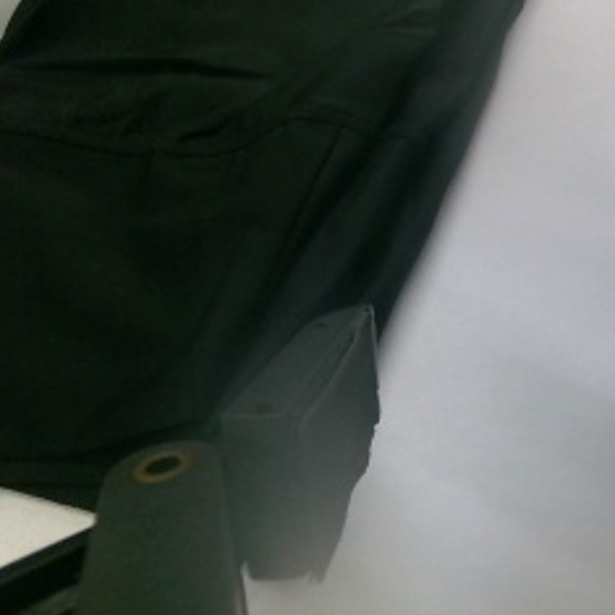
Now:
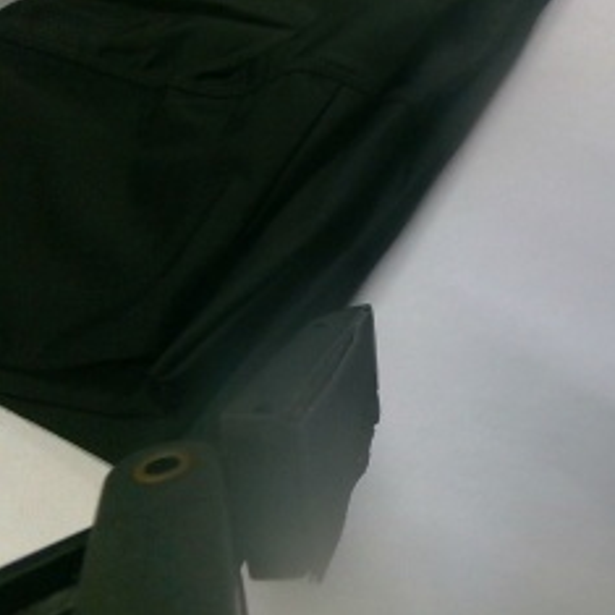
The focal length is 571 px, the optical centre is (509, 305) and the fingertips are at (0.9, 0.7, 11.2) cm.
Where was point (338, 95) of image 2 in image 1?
[339, 138]
